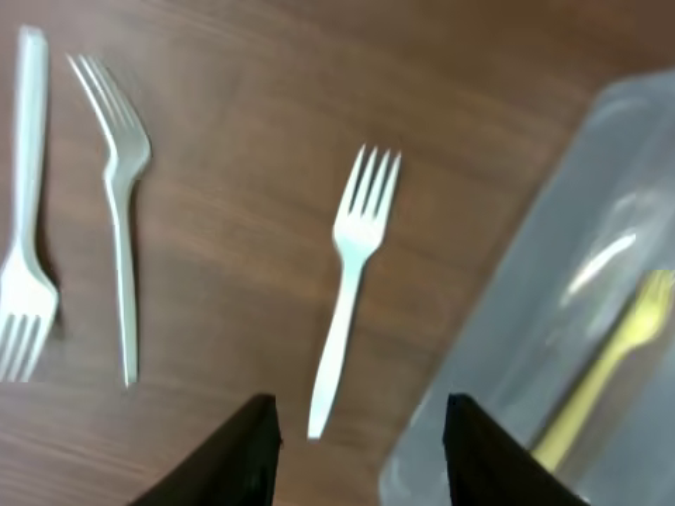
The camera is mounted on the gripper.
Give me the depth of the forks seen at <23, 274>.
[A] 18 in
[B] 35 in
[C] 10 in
C
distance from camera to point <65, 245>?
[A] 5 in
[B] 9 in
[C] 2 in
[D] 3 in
B
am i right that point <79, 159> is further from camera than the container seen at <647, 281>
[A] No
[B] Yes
A
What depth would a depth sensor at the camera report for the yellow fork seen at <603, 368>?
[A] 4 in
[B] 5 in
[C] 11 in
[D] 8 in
C
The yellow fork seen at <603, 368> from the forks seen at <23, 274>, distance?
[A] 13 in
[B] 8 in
A
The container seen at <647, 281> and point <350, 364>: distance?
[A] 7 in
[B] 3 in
A
